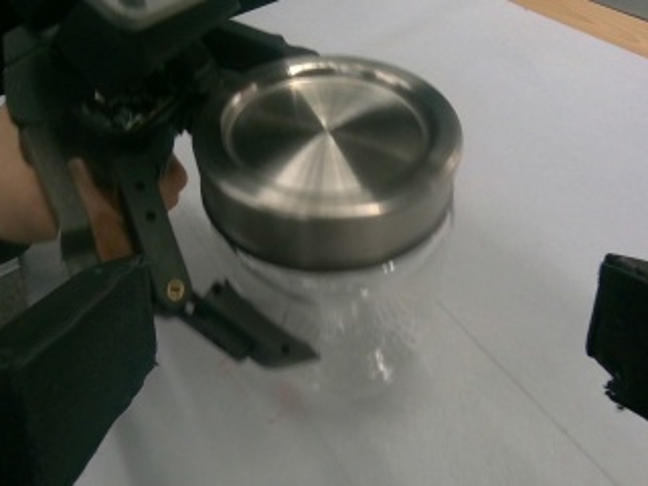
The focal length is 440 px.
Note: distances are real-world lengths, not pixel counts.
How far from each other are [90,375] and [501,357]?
0.20m

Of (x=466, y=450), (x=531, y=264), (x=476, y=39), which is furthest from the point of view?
(x=476, y=39)

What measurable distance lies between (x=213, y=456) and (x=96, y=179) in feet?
0.45

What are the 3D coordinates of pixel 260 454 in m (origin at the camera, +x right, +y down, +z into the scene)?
(-0.029, 0.098, 0.203)

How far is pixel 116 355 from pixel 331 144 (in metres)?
0.07

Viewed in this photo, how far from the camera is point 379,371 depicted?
0.22 meters

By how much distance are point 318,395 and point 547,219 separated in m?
0.18

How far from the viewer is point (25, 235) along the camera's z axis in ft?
0.58

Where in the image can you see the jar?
[347, 294]

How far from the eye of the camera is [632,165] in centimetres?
29.4

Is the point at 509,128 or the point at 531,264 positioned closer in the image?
the point at 531,264

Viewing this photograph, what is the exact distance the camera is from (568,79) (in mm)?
360

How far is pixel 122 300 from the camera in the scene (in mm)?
76

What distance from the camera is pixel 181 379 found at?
0.23 metres

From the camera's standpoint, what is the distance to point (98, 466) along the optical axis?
0.21m

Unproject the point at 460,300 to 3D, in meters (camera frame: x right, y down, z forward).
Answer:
(0.076, 0.032, 0.243)

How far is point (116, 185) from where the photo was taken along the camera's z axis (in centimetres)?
13.3

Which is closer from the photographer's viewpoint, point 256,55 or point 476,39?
point 256,55
